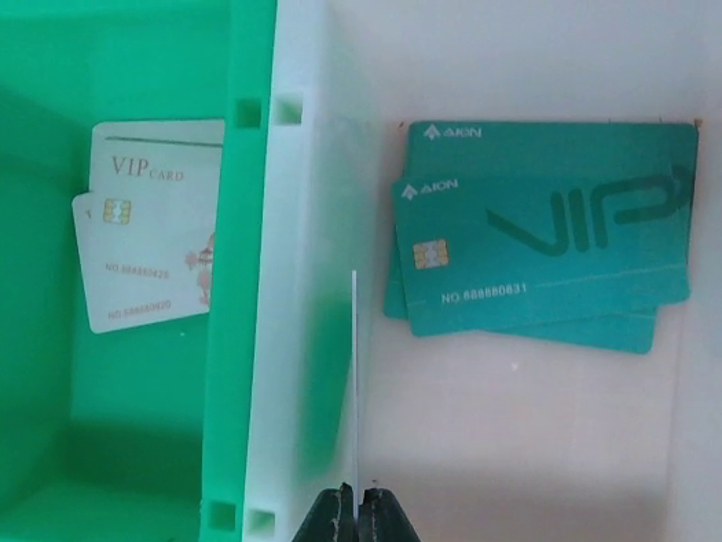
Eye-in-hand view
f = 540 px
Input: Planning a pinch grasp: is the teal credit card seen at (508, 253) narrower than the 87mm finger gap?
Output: Yes
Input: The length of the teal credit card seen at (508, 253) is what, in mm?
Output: I'd guess 88mm.
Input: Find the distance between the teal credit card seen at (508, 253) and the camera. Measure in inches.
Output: Somewhere near 6.9in.
